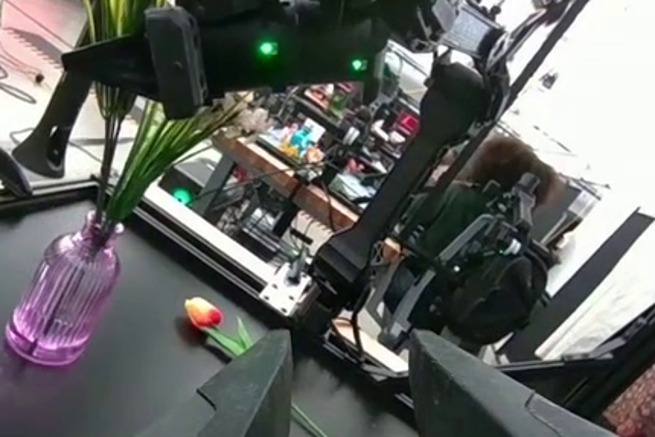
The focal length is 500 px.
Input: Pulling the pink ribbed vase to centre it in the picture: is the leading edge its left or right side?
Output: Right
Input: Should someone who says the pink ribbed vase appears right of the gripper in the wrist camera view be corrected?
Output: Yes
